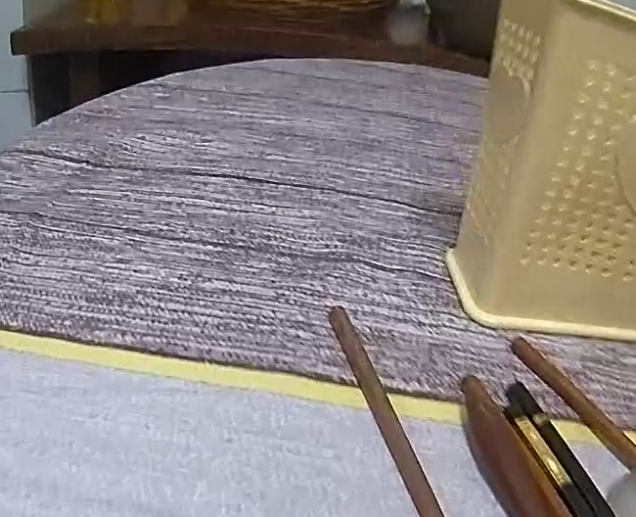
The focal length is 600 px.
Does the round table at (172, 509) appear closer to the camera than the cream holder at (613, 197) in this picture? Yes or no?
yes
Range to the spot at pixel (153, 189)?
about 34.4 cm
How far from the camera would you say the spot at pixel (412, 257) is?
about 31.5 cm
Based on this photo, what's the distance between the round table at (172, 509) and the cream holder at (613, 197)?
about 21.4 cm
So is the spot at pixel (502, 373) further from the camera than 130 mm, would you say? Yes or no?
yes
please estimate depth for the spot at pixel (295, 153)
about 40.8 cm
